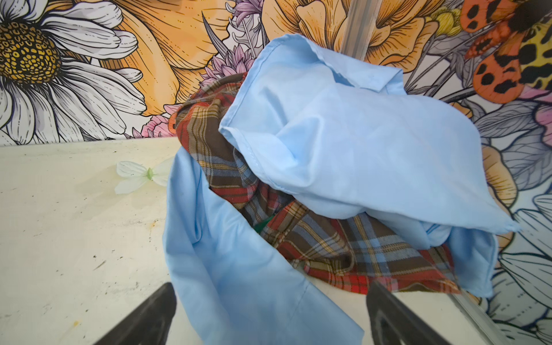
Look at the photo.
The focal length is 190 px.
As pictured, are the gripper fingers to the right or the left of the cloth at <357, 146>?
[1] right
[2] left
[2]
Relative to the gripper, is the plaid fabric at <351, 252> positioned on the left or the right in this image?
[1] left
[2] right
[2]
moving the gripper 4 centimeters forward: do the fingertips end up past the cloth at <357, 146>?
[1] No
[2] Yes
[1]
